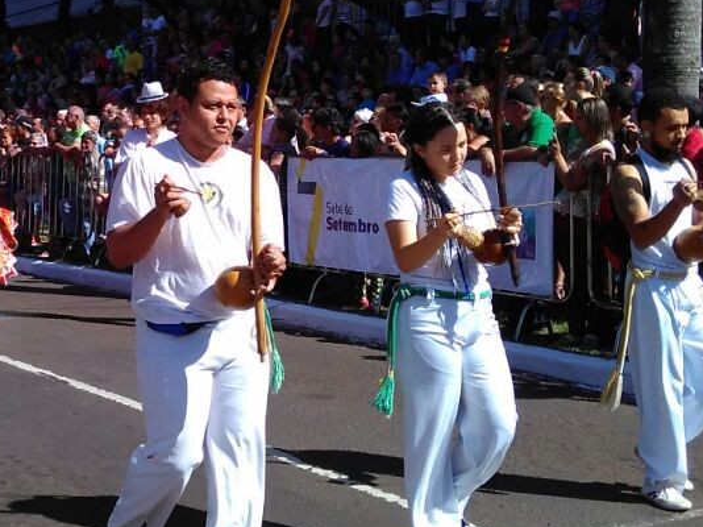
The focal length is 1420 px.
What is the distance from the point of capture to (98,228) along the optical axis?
1677 centimetres

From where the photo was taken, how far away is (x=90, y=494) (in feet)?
21.5

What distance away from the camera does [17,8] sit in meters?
44.8

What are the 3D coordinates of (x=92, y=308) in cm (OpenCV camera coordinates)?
(-251, 45, 1365)

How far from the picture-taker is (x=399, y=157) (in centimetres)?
1234

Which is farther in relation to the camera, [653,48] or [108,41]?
[108,41]

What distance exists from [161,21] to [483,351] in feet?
71.0

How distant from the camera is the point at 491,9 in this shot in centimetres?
1880

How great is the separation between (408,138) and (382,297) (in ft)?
23.3

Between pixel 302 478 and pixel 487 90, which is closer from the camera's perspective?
pixel 302 478

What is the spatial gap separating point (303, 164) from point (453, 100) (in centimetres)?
188

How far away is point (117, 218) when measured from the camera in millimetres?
4867

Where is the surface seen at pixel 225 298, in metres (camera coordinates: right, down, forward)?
(-0.43, 0.12, 4.81)

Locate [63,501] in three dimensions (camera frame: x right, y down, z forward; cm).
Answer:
(-131, 109, 643)

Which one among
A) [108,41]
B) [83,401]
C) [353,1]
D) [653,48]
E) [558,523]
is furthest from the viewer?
[108,41]

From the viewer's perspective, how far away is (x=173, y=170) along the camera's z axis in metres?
4.88

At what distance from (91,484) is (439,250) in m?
2.30

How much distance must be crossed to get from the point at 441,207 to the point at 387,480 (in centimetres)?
189

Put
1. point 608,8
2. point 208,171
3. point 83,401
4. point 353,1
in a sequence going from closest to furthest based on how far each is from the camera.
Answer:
point 208,171
point 83,401
point 608,8
point 353,1

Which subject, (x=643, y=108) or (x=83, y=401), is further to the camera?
(x=83, y=401)

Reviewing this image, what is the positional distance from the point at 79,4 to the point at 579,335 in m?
33.1

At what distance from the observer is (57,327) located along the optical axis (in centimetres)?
1219

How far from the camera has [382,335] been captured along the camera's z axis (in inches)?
457
